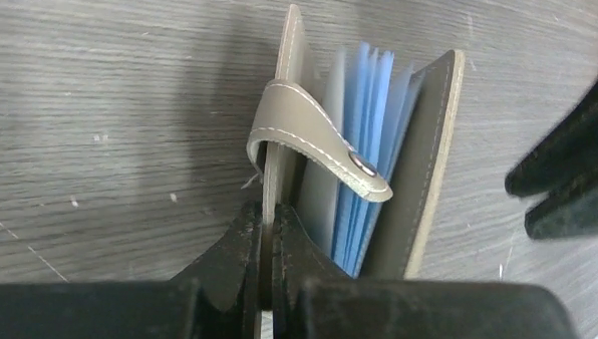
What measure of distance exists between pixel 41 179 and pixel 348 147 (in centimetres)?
9.6

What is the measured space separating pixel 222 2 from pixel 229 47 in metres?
0.02

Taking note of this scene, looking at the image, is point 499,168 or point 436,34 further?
point 499,168

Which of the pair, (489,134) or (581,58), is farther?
(581,58)

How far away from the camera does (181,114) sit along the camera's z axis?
0.530 feet

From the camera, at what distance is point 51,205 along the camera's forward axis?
133mm

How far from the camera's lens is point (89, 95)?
0.14m

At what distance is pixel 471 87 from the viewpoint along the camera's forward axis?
0.29m

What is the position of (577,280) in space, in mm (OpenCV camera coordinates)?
(247, 99, 400)

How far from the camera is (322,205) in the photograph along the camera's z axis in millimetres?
135

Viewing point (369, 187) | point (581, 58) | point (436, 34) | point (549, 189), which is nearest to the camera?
point (369, 187)

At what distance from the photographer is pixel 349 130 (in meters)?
0.14

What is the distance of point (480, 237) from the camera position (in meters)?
0.30

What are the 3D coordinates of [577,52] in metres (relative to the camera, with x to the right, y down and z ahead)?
(0.254, -0.107, 0.408)

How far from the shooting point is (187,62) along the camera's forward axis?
16.3cm

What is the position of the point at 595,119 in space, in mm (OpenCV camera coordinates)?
(105, -18, 159)

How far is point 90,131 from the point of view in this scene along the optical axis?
141 mm

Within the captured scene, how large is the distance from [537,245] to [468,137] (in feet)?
0.41

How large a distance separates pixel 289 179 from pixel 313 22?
0.10m

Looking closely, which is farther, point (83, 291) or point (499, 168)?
point (499, 168)

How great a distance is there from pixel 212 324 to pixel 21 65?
0.12m

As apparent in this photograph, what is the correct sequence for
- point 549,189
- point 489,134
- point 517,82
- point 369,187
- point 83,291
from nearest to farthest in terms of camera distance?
point 83,291 → point 369,187 → point 549,189 → point 489,134 → point 517,82

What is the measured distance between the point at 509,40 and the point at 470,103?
0.249ft
